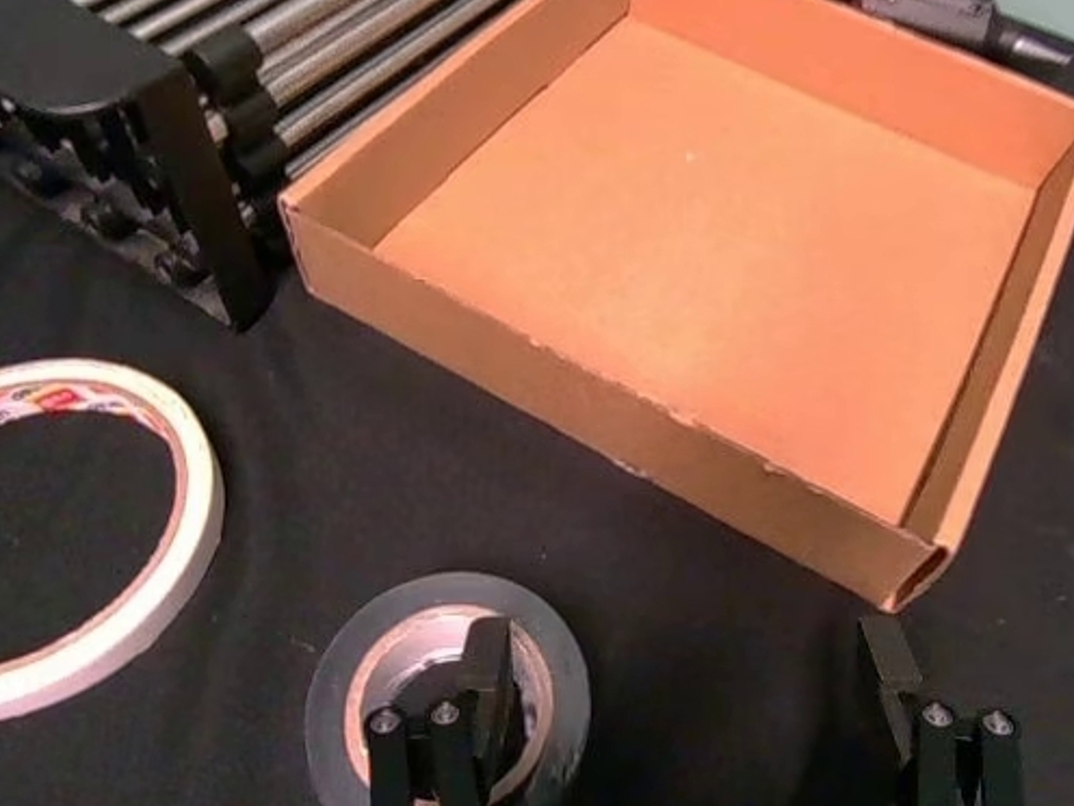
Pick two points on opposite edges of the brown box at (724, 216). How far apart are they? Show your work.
Physical size: about 20.0 cm
Edge pixels: (441, 65), (1021, 375)
Size in the image = sqrt((1021 - 441)^2 + (375 - 65)^2) = 658 px
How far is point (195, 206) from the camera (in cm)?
21.3
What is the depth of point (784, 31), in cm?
33.9
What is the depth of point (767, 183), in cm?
31.7
